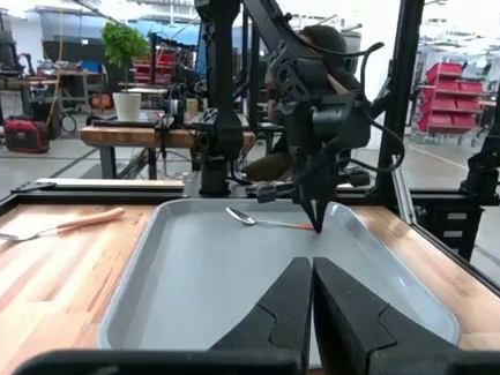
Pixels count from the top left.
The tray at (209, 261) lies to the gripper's left.
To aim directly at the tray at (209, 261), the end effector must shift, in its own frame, down.
